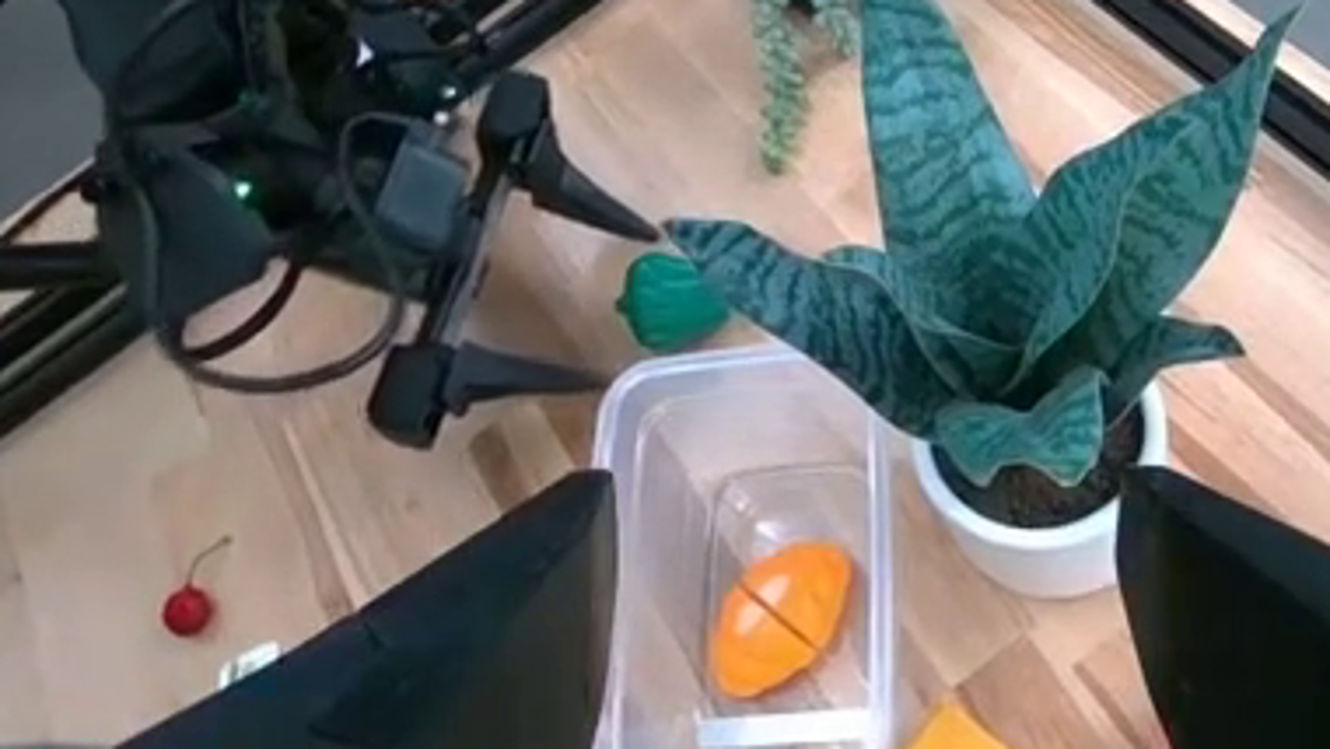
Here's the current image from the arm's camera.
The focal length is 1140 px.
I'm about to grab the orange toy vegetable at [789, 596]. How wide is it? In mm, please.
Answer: About 45 millimeters, judging by the image.
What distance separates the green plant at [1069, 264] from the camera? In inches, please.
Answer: Approximately 13.1 inches.
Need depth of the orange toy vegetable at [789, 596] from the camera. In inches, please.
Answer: I'd estimate 18.6 inches.
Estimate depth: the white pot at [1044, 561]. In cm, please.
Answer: Somewhere near 42.6 centimeters.
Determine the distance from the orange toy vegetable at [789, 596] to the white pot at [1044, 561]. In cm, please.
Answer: Looks like 10.9 centimeters.
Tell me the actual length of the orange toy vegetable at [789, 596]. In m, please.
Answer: 0.073 meters or so.
